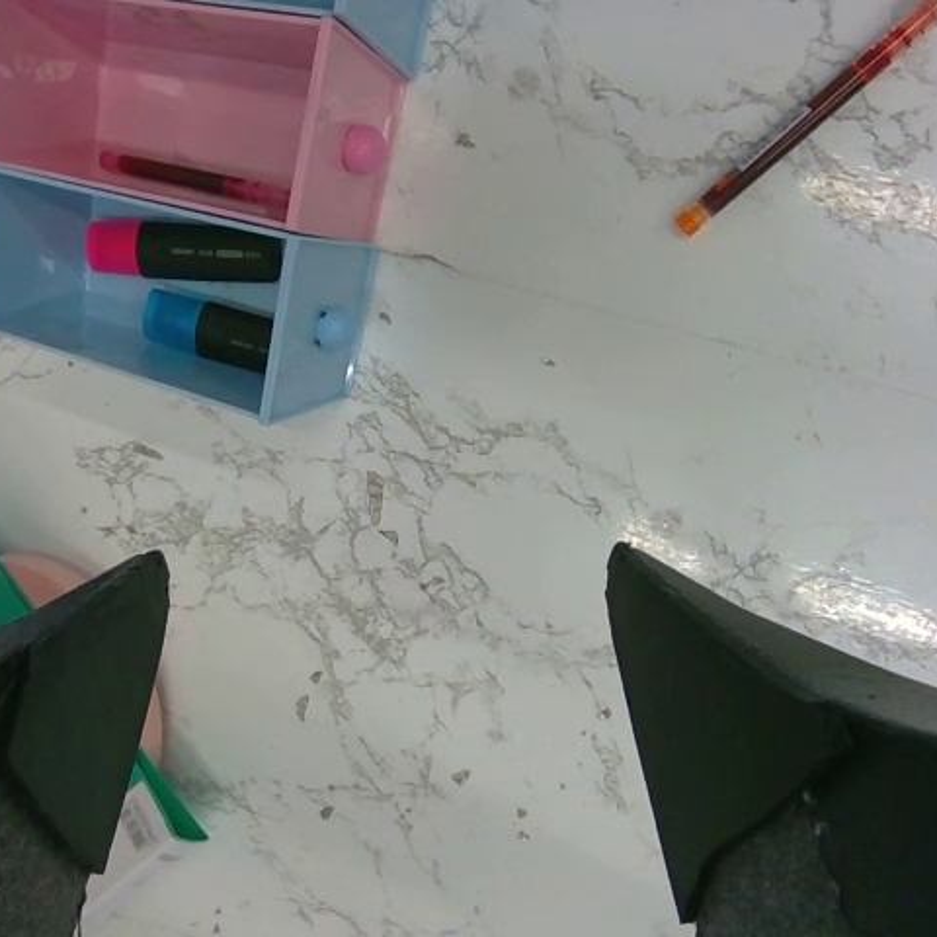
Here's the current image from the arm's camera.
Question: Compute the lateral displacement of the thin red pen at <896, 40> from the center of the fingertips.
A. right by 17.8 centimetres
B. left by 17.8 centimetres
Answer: A.

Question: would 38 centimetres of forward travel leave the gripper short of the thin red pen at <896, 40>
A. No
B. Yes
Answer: A.

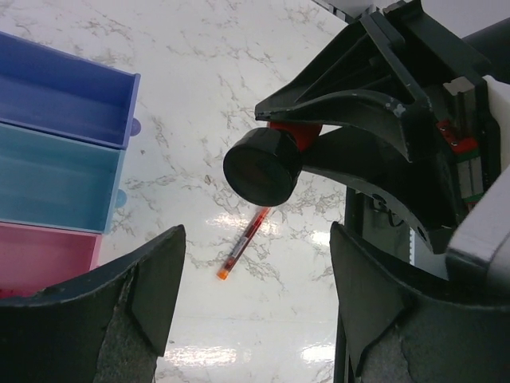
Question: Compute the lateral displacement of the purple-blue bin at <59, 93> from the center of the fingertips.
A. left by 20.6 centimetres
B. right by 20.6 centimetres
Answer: A.

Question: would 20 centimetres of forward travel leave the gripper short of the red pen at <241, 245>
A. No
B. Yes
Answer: A.

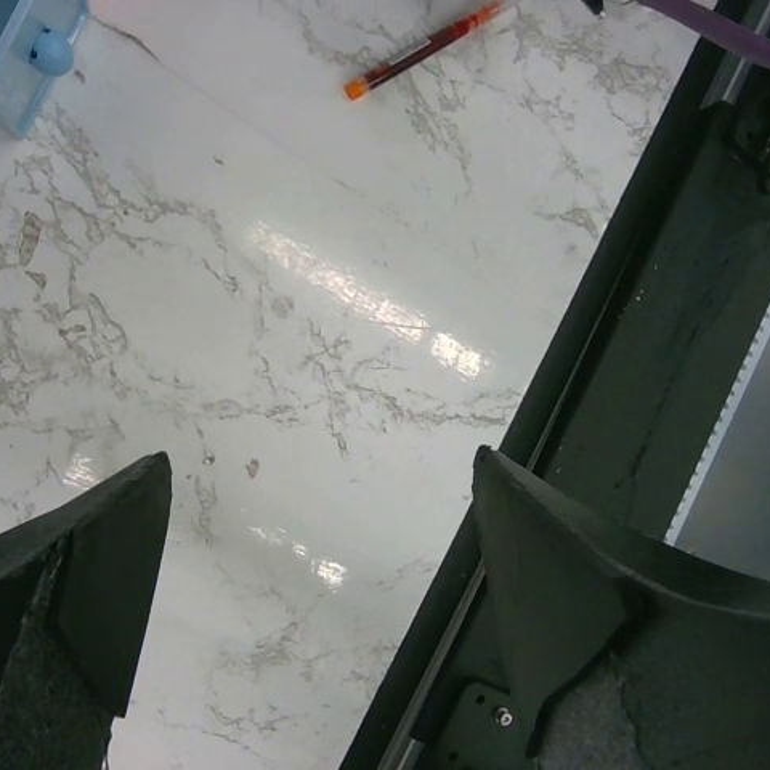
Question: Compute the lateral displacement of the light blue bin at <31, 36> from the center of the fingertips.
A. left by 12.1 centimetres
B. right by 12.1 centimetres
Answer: A.

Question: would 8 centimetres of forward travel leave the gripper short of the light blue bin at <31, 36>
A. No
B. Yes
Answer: B.

